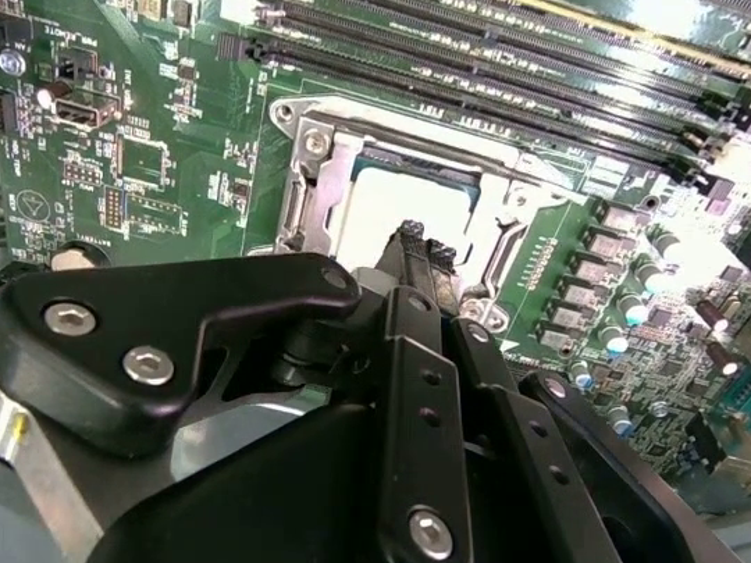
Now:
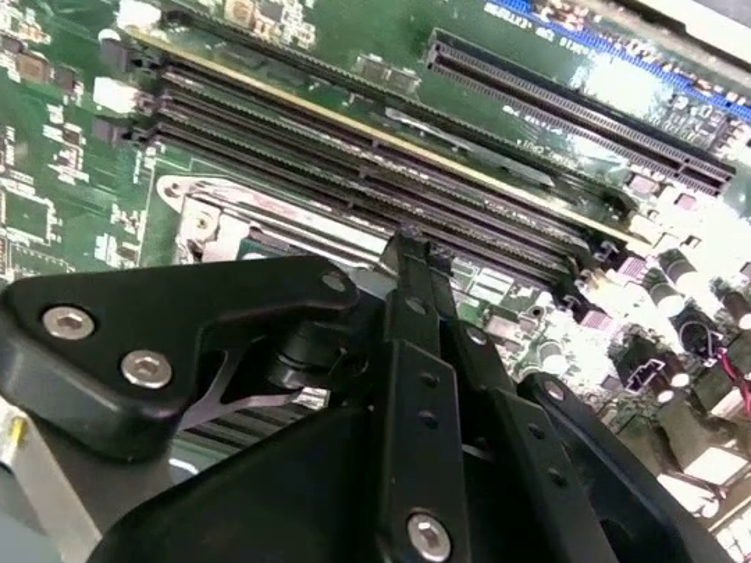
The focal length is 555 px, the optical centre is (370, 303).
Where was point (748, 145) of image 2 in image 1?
out of view
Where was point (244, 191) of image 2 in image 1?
[355, 106]
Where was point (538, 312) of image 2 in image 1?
[653, 202]
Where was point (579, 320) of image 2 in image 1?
[706, 193]
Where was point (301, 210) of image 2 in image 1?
[411, 119]
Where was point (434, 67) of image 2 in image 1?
out of view
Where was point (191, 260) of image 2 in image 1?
[304, 186]
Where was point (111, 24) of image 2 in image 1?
out of view
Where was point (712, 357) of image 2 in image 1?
out of view
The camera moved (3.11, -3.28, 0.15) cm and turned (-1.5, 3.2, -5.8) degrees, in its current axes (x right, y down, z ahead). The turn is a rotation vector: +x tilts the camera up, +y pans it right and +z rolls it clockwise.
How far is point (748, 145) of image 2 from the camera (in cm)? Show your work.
In image 1: out of view, so can't triangulate
Depth by eye ≈ 15.2 cm
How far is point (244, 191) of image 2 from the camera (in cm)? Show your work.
In image 1: (355, 106)
Lens distortion: small
Without the rotation = (355, 106) rotated by (1.5, -3.2, 5.8) degrees = (345, 87)
Disparity in y = 87 - 191 = -104 px
Pixels from centre = 87 - 303 = -216 px
Depth = (focal length * move down - pixels from centre * move ahead) / disparity = (555 * (-3.28) - (-216) * 0.15) / (-104) = (-1820.4 - (-32.4)) / (-104) = -1788 / (-104) = 17.2 cm
